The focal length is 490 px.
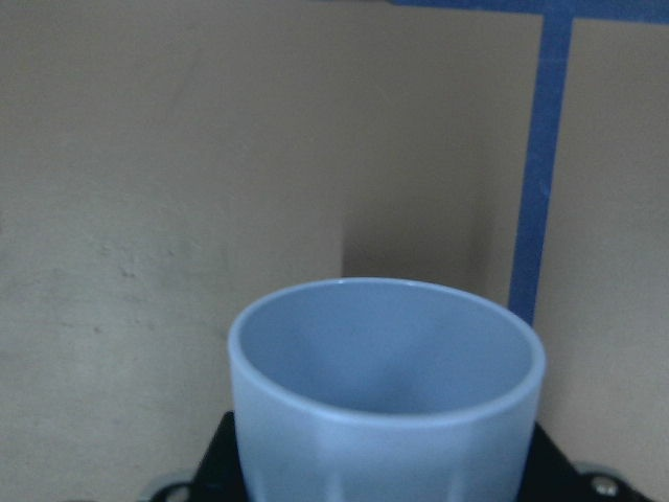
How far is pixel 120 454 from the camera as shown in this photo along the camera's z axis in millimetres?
192

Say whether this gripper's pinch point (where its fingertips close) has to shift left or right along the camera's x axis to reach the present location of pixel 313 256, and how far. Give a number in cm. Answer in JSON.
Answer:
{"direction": "left", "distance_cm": 2.0}

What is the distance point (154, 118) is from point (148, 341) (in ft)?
0.268

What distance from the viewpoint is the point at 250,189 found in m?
0.172

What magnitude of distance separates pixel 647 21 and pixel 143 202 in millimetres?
182

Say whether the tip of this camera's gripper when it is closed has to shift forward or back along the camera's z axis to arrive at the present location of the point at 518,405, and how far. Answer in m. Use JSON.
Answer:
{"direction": "back", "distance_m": 0.035}

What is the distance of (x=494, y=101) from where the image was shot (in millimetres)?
165

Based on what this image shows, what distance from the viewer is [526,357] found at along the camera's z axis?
15.4 cm

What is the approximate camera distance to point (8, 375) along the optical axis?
0.187 metres

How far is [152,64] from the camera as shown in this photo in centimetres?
16.6

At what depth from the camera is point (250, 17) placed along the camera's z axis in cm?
16.2

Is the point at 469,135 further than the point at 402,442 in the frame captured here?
Yes

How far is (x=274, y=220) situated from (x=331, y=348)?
0.050 m

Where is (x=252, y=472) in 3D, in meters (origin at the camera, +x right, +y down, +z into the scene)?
(-0.021, 0.055, 0.121)

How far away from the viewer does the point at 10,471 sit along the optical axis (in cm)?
19.5

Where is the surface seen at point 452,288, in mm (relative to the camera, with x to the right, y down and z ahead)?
(40, 12, 166)

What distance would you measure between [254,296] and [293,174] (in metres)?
0.047

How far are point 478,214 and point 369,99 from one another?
5.5cm

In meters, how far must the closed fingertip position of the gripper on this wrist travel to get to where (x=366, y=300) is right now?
0.042

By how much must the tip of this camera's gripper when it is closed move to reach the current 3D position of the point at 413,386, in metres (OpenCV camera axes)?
(0.014, -0.013, 0.001)

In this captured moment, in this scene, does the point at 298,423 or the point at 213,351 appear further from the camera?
the point at 213,351

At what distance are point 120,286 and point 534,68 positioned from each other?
165 millimetres

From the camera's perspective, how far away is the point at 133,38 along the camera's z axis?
164 millimetres

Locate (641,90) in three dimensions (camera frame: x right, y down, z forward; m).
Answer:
(0.103, -0.055, 0.163)

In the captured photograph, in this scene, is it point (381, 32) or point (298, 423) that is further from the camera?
point (381, 32)
